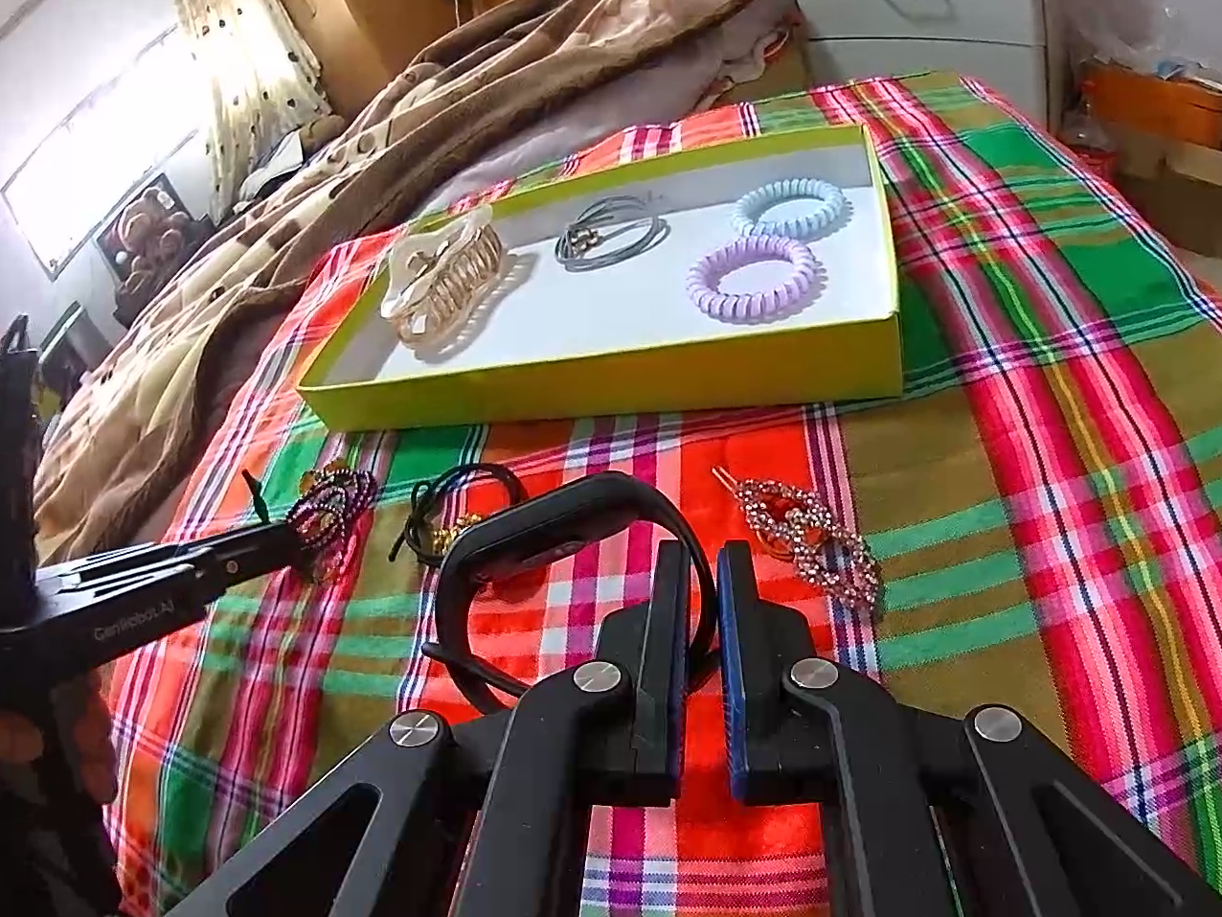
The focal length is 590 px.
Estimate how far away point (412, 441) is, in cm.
24.5
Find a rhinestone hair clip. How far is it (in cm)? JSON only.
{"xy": [811, 536], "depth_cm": 15.9}
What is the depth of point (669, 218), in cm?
30.0
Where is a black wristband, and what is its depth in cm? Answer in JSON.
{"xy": [550, 536], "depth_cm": 12.3}
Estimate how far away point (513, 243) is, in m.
0.34
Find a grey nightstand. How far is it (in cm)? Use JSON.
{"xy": [930, 8], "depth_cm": 64.3}
